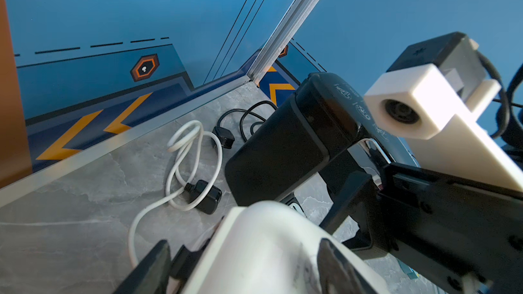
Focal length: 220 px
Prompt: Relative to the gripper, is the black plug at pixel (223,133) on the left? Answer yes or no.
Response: Yes.

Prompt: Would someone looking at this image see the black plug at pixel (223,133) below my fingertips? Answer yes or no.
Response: No.

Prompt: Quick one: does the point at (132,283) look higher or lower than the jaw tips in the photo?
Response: Lower.

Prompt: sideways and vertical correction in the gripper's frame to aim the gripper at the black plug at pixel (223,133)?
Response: 43 mm to the left, then 108 mm down.

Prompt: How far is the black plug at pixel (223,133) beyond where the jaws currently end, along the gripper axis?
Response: 309 mm.

